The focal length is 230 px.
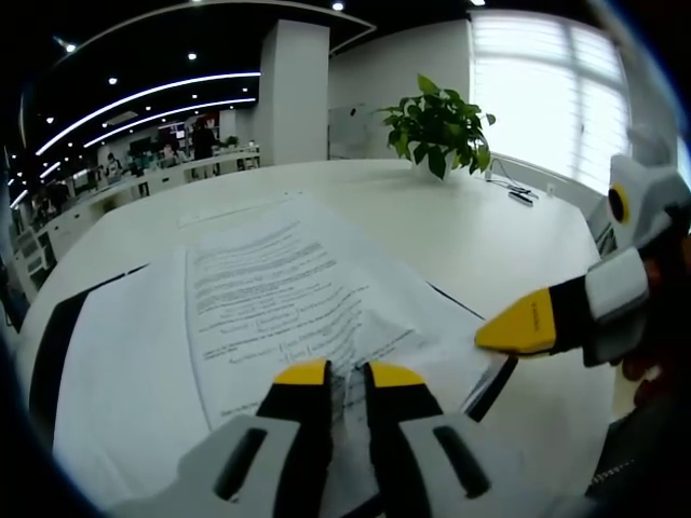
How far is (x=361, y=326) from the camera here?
0.475 feet

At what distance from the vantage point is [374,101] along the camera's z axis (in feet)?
8.185

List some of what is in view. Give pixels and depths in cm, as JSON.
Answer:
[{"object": "page", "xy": [282, 292], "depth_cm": 17.3}]

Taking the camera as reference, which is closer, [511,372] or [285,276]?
[511,372]

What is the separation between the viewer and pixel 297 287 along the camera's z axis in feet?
0.590

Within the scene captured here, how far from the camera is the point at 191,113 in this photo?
432.0cm

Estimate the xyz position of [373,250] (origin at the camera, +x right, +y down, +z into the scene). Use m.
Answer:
(0.026, -0.009, 0.239)

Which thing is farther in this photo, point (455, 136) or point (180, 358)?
point (455, 136)

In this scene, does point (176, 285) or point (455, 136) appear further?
point (455, 136)

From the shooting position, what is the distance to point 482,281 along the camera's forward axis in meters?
0.208

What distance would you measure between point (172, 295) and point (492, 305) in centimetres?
29.3

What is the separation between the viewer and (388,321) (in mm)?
148

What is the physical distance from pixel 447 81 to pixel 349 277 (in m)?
2.646

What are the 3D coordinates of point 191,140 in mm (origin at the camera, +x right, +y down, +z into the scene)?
(-2864, -2163, 3004)

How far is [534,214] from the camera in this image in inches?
19.36

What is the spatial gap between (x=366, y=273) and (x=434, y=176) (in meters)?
0.611

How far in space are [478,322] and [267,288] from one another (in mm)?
167

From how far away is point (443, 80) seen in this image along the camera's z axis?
1.725 metres
